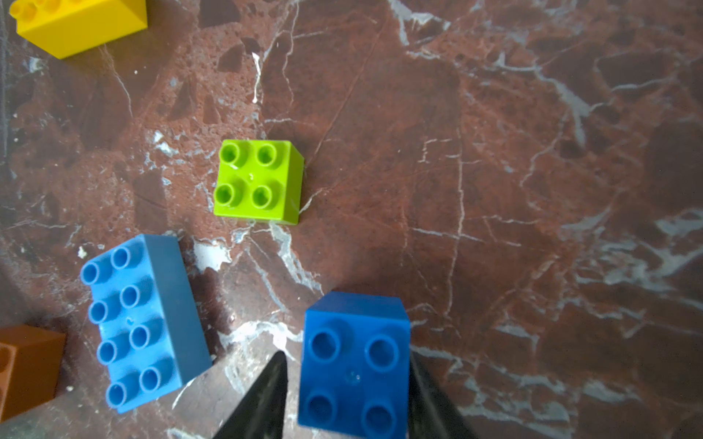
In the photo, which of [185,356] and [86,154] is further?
[86,154]

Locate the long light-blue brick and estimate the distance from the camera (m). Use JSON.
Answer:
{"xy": [144, 323], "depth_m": 0.104}

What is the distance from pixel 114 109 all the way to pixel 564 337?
0.817 ft

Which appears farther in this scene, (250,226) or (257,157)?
(250,226)

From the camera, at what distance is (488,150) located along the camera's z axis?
0.362ft

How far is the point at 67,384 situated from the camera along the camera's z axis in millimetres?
130

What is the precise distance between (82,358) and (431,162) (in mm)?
202

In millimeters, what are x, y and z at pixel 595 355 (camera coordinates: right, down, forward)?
(98, 49, 96)

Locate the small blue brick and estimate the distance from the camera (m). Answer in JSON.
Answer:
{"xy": [356, 364], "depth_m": 0.072}

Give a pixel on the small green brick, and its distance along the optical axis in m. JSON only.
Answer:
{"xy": [259, 180], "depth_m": 0.104}

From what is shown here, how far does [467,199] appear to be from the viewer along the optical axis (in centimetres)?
10.9

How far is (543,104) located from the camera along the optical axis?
10.9cm

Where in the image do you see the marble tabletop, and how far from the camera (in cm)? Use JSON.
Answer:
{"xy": [532, 190], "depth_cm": 10.6}

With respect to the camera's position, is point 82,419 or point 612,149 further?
point 82,419

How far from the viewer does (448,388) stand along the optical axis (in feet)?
0.336

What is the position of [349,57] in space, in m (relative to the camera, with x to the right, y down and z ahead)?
(0.003, -0.077, 0.125)

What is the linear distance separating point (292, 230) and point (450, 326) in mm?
81

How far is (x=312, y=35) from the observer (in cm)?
13.0

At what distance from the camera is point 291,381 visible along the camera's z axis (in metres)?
0.112

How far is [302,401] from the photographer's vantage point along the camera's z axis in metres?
0.072

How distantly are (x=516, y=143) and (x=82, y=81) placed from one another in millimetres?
243
